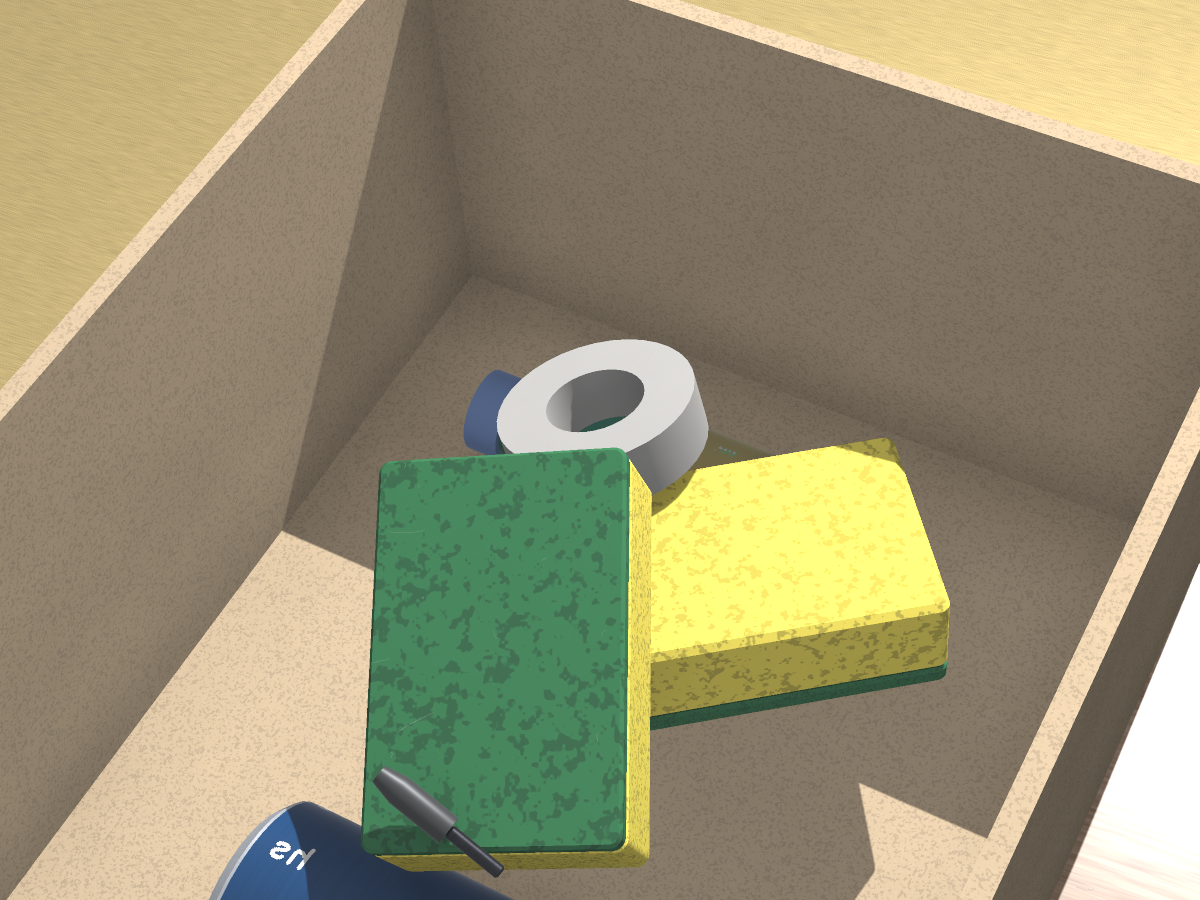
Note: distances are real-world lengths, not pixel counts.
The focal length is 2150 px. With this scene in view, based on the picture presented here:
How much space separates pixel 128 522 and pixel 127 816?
0.10 metres

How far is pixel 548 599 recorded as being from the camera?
0.59 m

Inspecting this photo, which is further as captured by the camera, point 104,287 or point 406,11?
point 406,11

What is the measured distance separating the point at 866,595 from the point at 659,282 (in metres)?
0.19

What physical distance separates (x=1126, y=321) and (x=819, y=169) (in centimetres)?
10.9

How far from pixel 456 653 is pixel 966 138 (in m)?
0.22

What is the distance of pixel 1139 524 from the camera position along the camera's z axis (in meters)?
0.55

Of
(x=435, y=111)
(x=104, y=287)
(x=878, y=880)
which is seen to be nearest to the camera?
(x=104, y=287)

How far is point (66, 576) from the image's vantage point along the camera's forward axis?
64.8 cm

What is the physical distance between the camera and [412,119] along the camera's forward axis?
29.29 inches

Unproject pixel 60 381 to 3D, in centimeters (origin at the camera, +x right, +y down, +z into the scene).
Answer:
(-15.2, -1.9, 60.8)

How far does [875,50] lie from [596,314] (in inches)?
48.13

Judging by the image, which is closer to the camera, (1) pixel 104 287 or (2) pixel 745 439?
(1) pixel 104 287

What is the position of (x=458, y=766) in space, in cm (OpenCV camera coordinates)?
(-3.9, 8.6, 58.6)

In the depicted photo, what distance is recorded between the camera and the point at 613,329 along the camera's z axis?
816 millimetres

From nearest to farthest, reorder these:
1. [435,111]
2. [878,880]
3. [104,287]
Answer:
[104,287]
[878,880]
[435,111]

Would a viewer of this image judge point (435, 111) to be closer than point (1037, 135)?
No

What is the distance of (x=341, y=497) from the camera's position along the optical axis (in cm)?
77.5

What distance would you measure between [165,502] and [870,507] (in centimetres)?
22.3

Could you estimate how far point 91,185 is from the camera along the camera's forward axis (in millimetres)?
1915

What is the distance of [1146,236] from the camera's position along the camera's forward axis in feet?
2.12

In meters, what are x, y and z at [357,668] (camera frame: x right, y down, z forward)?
(-0.082, 0.074, 0.731)

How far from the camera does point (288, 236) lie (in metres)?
0.69
